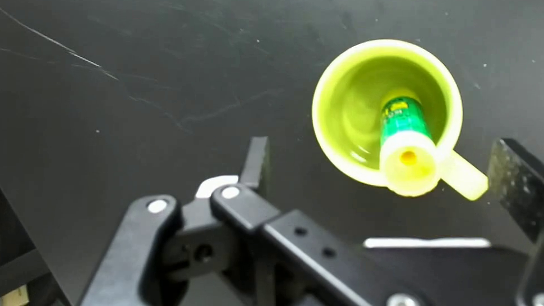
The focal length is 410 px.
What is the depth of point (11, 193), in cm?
42.3
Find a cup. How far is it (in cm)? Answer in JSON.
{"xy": [386, 65], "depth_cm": 28.7}
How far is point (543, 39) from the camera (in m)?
0.308
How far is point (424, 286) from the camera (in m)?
0.082
